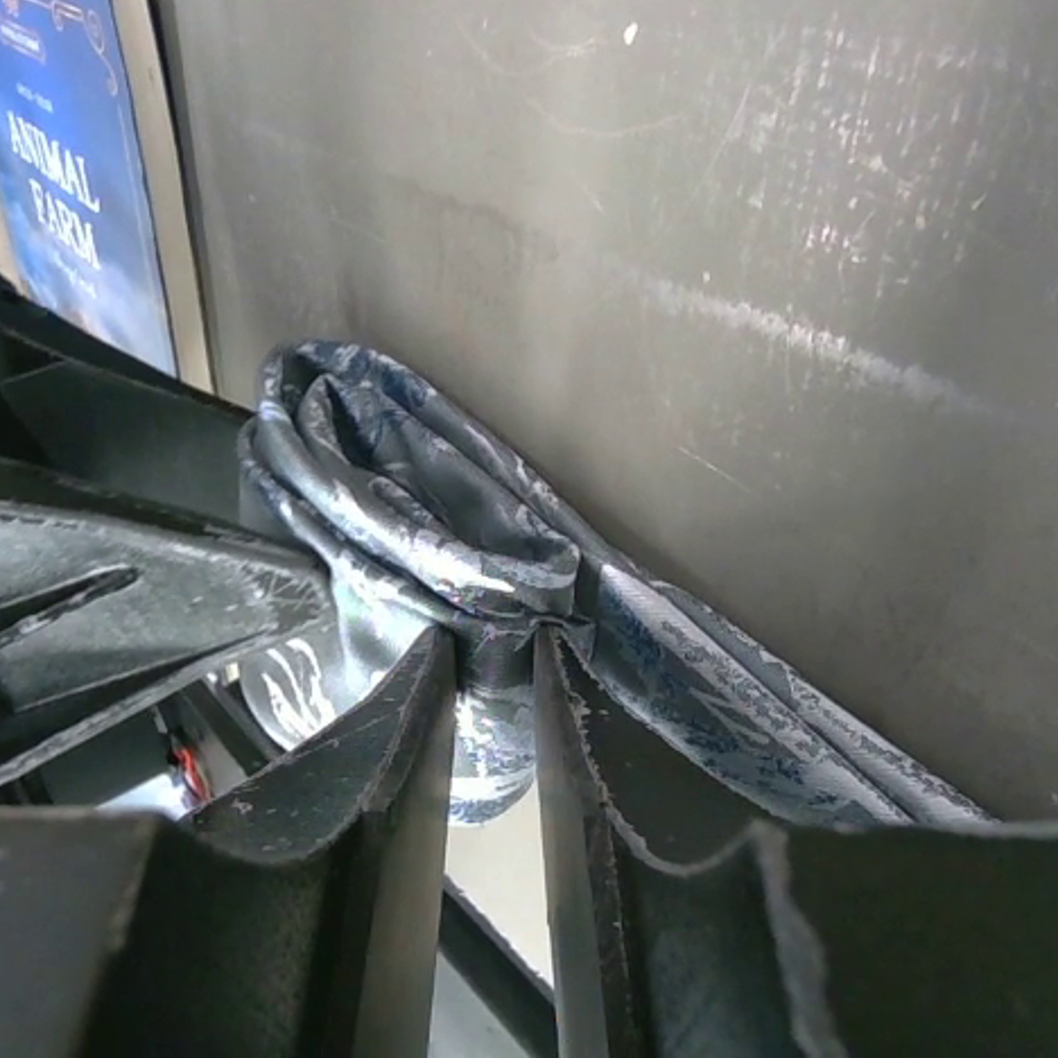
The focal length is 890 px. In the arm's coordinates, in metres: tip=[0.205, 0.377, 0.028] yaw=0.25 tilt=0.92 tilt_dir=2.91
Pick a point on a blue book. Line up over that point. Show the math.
Blue book: pixel (57, 46)
Where the gripper would land: (564, 608)
Gap right in the picture ≈ -0.169 m
Gap up in the picture ≈ 0.087 m
Picture right, in the arm's axes = (cos(yaw), sin(yaw)) = (cos(0.25), sin(0.25)) = (0.969, 0.247)
Picture up, in the arm's axes = (-sin(yaw), cos(yaw)) = (-0.247, 0.969)
Move = gap right · picture right + gap up · picture up = -0.169 · (0.969, 0.247) + 0.087 · (-0.247, 0.969) = (-0.185, 0.043) m
Goal = tip + move = (0.205, 0.377) + (-0.185, 0.043) = (0.020, 0.420) m
Length of the move = √((-0.185)² + 0.043²) = 0.190 m
Lined up to begin with (within 0.02 m)? 0.190 ≥ 0.02, so no
